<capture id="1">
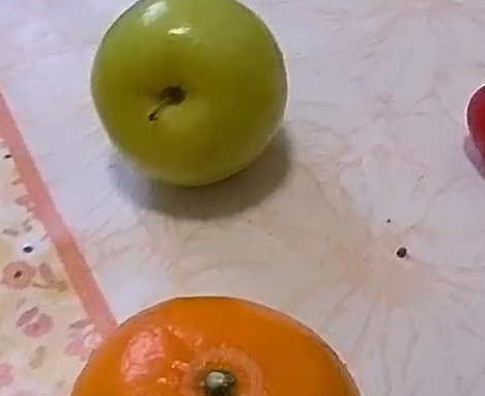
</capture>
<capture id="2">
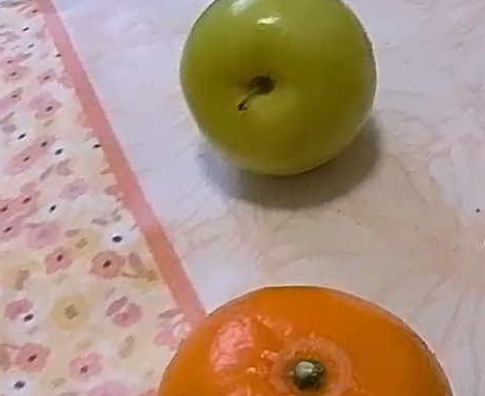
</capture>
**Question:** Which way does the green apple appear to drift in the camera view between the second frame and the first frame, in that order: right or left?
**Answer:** left

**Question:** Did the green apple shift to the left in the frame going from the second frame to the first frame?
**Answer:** yes

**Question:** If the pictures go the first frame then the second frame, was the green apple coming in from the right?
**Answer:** no

